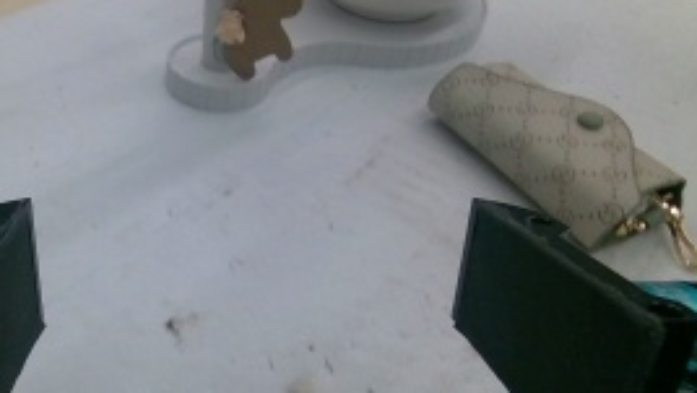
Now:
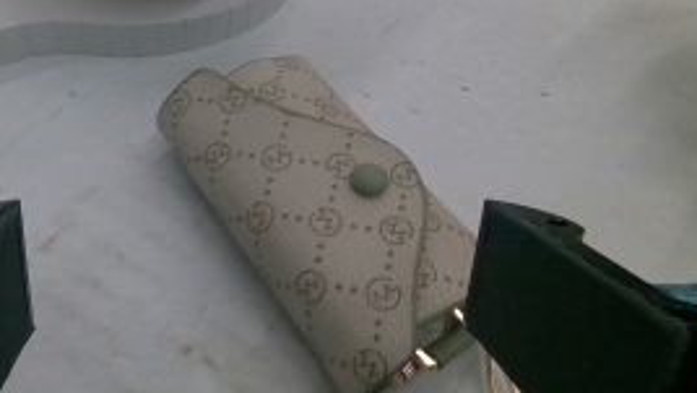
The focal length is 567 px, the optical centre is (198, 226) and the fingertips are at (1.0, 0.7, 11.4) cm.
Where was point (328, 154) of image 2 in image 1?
[560, 108]
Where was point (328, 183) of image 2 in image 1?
[564, 122]
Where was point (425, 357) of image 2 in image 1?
[635, 224]
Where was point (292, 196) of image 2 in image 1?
[541, 129]
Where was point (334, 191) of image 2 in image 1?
[568, 126]
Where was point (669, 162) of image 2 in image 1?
out of view
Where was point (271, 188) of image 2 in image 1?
[526, 125]
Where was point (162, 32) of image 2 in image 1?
[409, 52]
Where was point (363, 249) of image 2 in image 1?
[595, 154]
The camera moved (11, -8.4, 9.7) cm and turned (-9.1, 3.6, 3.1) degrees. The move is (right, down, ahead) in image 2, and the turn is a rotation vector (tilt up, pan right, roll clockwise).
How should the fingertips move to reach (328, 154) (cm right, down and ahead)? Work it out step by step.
In image 1: (560, 108)
Lens distortion: small
Corrected for the turn = (560, 108) rotated by (9.1, -3.6, -3.1) degrees = (519, -3)
Disparity in x = 519 − 328 = 191 px
Pixels from centre = 519 − 198 = 321 px
Depth = (focal length × move right − pixels from centre × move ahead) ÷ disparity = (567 × 11 − 321 × 9.7) ÷ 191 = (6237 − 3113.7) ÷ 191 = 3123.3 ÷ 191 = 16.4 cm
Right of the camera = (x − centre x) × depth ÷ focal length = (328 − 198) × 16.4 ÷ 567 = 3.8 cm
Down from the camera = (y − centre y) × depth ÷ focal length = (154 − 226) × 16.4 ÷ 567 = -2.1 cm
From the fingertips = (right, down, depth) − fingertips = (3.8, -2.1, 16.4) − (1.0, 0.7, 11.4) = (2.8, -2.8, 5.0) cm
Would closing now pinch that exact spot? no
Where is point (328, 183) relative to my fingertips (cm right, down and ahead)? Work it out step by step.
In image 1: (564, 122)
Lens distortion: small
Corrected for the turn = (564, 122) rotated by (9.1, -3.6, -3.1) degrees = (522, 12)
Disparity in x = 522 − 328 = 194 px
Pixels from centre = 522 − 198 = 324 px
Depth = (focal length × move right − pixels from centre × move ahead) ÷ disparity = (567 × 11 − 324 × 9.7) ÷ 194 = (6237 − 3142.8) ÷ 194 = 3094.2 ÷ 194 = 15.9 cm
Right of the camera = (x − centre x) × depth ÷ focal length = (328 − 198) × 15.9 ÷ 567 = 3.6 cm
Down from the camera = (y − centre y) × depth ÷ focal length = (183 − 226) × 15.9 ÷ 567 = -1.2 cm
From the fingertips = (right, down, depth) − fingertips = (3.6, -1.2, 15.9) − (1.0, 0.7, 11.4) = (2.6, -1.9, 4.5) cm
Would closing now pinch that exact spot? no
